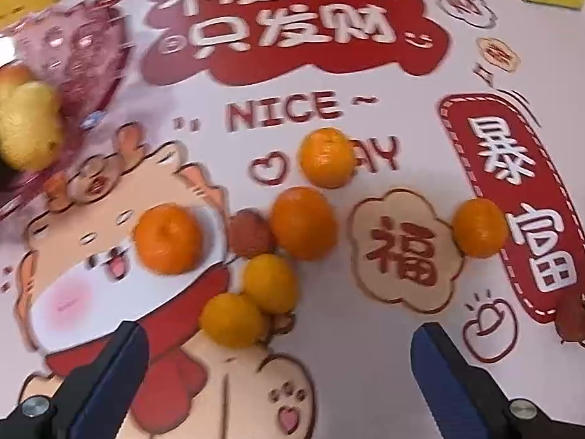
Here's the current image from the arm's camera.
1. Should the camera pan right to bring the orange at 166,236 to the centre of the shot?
no
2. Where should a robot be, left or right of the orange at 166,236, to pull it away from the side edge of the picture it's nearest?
right
